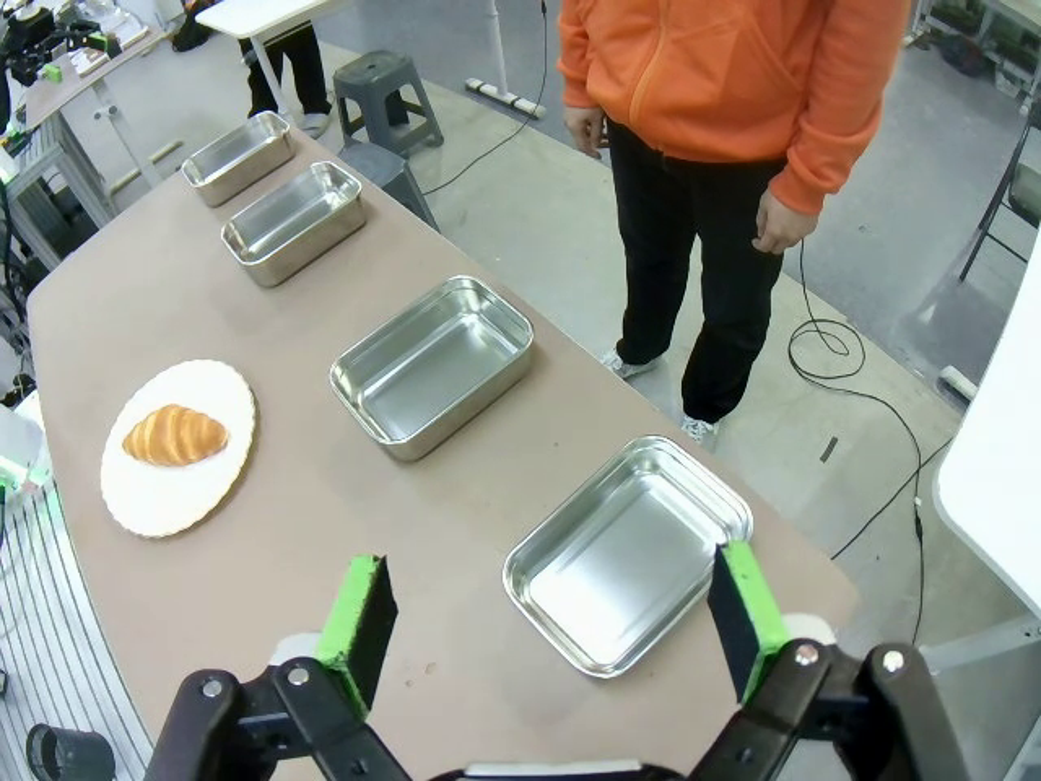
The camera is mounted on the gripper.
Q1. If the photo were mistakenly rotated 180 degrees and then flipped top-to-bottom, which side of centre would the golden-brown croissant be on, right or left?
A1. right

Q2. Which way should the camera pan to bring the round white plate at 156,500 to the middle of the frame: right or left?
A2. left

